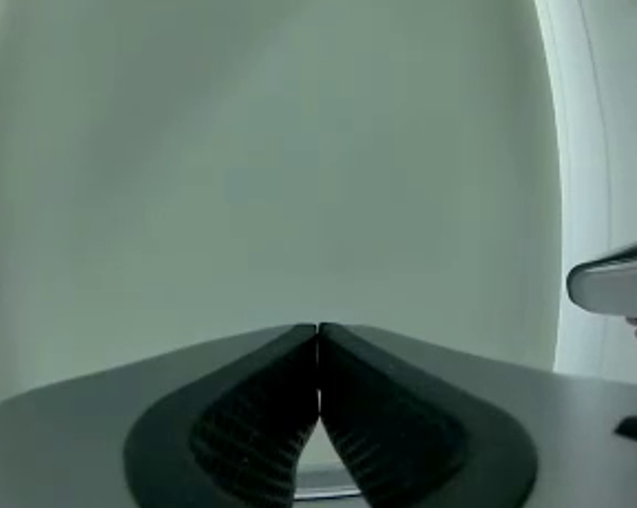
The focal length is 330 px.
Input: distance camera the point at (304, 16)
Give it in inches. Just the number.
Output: 12.8
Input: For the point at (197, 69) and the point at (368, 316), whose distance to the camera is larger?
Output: point at (368, 316)
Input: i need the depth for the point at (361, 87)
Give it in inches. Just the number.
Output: 13.7
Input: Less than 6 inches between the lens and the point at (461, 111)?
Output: No
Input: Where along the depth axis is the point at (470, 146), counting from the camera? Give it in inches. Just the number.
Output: 14.6
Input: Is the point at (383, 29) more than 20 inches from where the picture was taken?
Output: No
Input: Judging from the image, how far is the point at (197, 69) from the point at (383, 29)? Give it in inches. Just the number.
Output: 9.1
